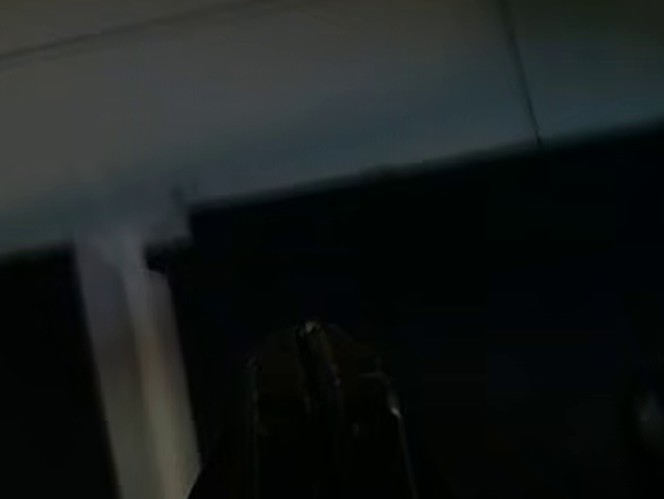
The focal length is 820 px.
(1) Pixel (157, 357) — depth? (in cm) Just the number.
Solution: 70.7
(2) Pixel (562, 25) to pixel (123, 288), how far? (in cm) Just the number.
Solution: 49.5
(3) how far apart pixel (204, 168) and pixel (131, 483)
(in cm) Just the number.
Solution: 29.3
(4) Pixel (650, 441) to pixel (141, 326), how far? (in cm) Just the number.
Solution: 43.7
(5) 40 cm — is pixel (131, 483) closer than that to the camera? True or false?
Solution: False
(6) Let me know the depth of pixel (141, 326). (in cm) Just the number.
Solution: 71.4
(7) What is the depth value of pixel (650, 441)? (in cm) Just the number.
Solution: 70.2
